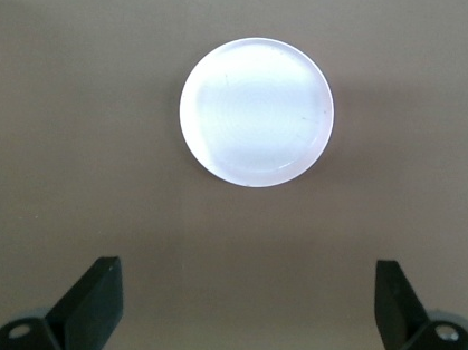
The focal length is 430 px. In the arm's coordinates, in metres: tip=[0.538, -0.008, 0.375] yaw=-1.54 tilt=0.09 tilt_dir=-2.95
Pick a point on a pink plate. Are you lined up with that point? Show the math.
Pink plate: pixel (256, 113)
Going straight down, the gripper lands at: (265, 101)
Gap right in the picture ≈ -0.012 m
Gap up in the picture ≈ -0.015 m
Picture right, in the arm's axes = (cos(yaw), sin(yaw)) = (cos(-1.54), sin(-1.54)) = (0.031, -1.000)
Picture up, in the arm's axes = (-sin(yaw), cos(yaw)) = (1.000, 0.031)
Move = gap right × picture right + gap up × picture up = -0.012 × (0.031, -1.000) + (-0.015) × (1.000, 0.031) = (-0.015, 0.012) m
Target = tip + move = (0.538, -0.008) + (-0.015, 0.012) = (0.523, 0.004) m
Distance to move = √((-0.015)² + 0.012²) = 0.019 m
Lined up (within 0.02 m)? 0.019 < 0.02, so yes
